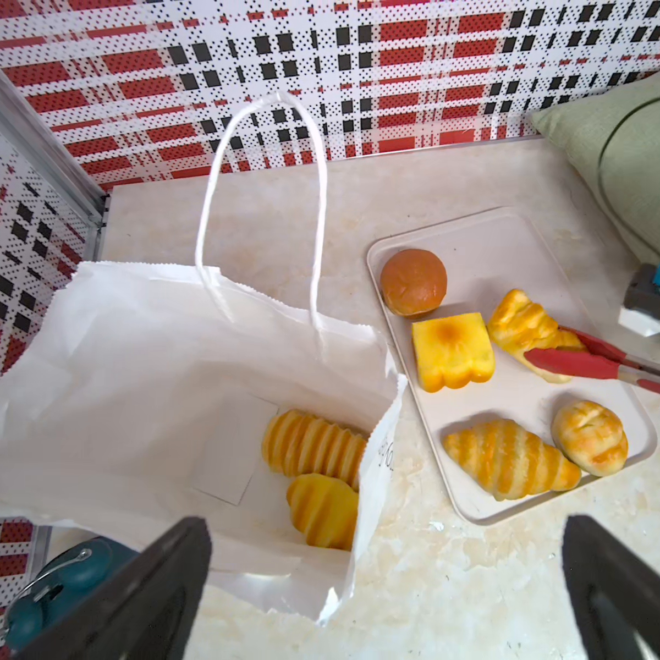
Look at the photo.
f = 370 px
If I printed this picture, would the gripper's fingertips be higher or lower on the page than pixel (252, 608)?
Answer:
higher
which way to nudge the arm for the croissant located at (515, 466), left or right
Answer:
right
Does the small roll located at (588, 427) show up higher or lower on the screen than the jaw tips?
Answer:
higher
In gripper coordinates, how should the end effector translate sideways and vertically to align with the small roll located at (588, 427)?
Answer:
right 22.8 centimeters, down 19.1 centimeters
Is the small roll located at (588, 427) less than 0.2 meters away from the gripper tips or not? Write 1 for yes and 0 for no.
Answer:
0
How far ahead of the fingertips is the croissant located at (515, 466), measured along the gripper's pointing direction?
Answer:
22.3 centimeters
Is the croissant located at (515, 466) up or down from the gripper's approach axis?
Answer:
down
